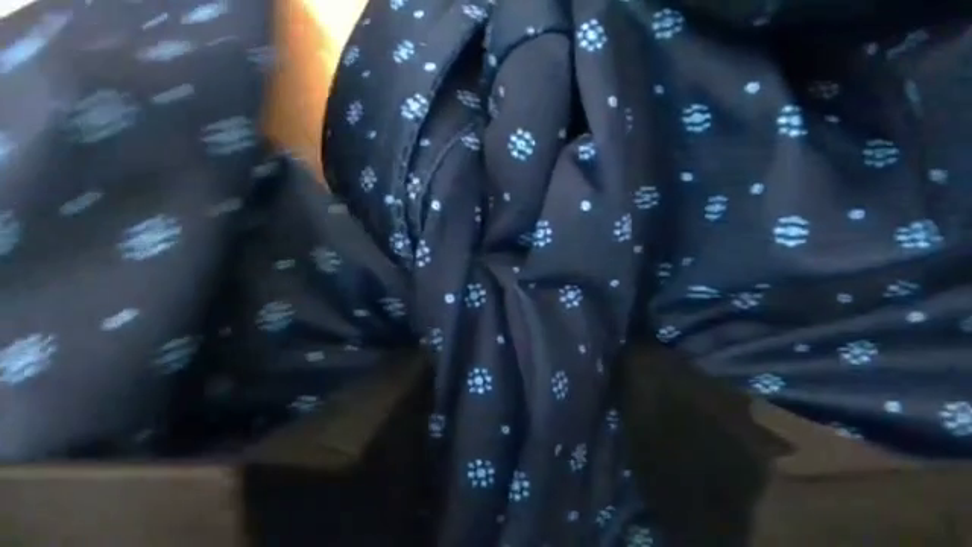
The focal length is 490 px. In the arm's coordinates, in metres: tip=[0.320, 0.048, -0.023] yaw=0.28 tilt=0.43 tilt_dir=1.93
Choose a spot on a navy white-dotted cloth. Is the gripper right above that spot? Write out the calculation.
Navy white-dotted cloth: at (609, 228)
Where the gripper would land: (534, 357)
Offset right in the picture ≈ 0.013 m
Offset up in the picture ≈ 0.026 m
Picture right, in the arm's axes = (cos(yaw), sin(yaw)) = (cos(0.28), sin(0.28)) = (0.961, 0.276)
Picture up, in the arm's axes = (-sin(yaw), cos(yaw)) = (-0.276, 0.961)
Move = offset right × picture right + offset up × picture up = 0.013 × (0.961, 0.276) + 0.026 × (-0.276, 0.961) = (0.005, 0.029) m
Target = tip + move = (0.320, 0.048) + (0.005, 0.029) = (0.325, 0.077) m
Length of the move = √(0.005² + 0.029²) = 0.029 m
Lined up (within 0.02 m)? 0.029 ≥ 0.02, so no
